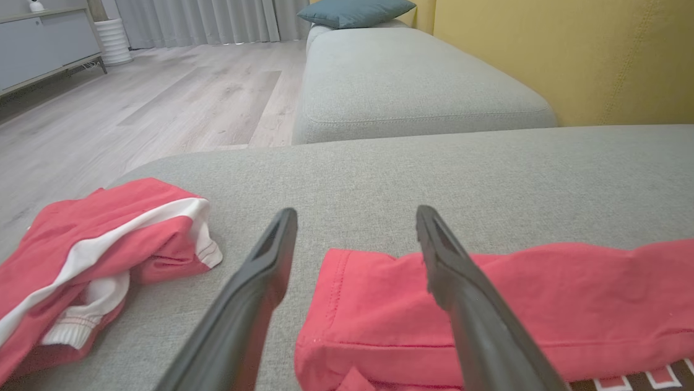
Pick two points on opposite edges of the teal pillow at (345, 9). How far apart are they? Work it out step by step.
Actual size ≈ 63.9 cm
Endpoints: (299, 12), (414, 7)
Apparent size = sqrt((414 - 299)^2 + (12 - 7)^2) = 115 px
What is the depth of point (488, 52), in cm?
96.2
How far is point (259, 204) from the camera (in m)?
0.30
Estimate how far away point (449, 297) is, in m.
0.08
